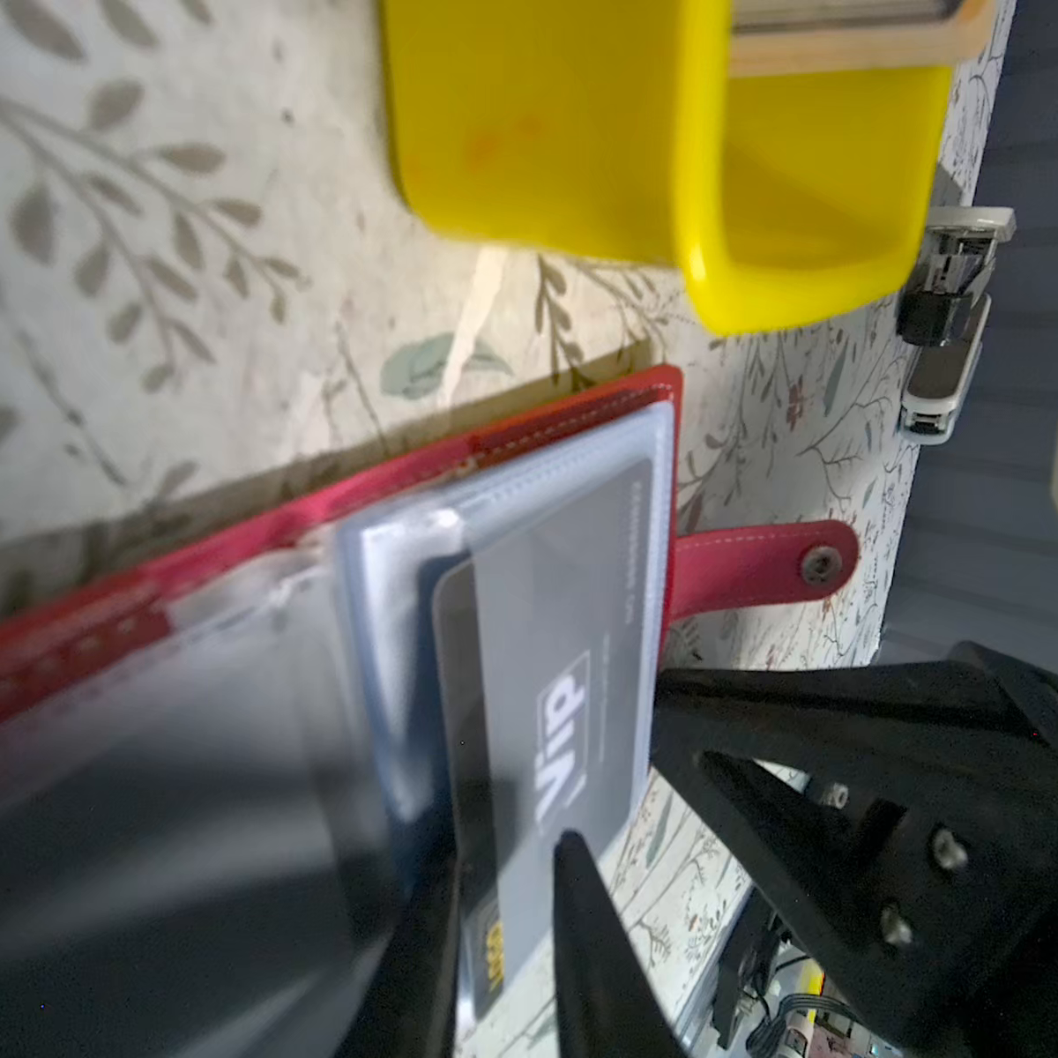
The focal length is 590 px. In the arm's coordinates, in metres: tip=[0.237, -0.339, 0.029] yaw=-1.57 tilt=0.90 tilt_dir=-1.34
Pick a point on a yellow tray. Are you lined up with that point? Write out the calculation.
Yellow tray: pixel (577, 130)
Going straight down, the gripper lands at: (502, 865)
Error right in the image: about -0.015 m, ignoring height (the point only appears right of the landing spot because of the viewpoint)
Error up in the image: about 0.090 m
Image right, in the arm's axes = (cos(yaw), sin(yaw)) = (cos(-1.57), sin(-1.57)) = (0.001, -1.000)
Image up, in the arm's axes = (-sin(yaw), cos(yaw)) = (1.000, 0.001)
Move = error right * image right + error up * image up = -0.015 * (0.001, -1.000) + 0.090 * (1.000, 0.001) = (0.090, 0.015) m
Target = tip + move = (0.237, -0.339) + (0.090, 0.015) = (0.327, -0.324) m
Length of the move = sqrt(0.090^2 + 0.015^2) = 0.091 m
Lined up (within 0.02 m)? 0.091 >= 0.02, so no
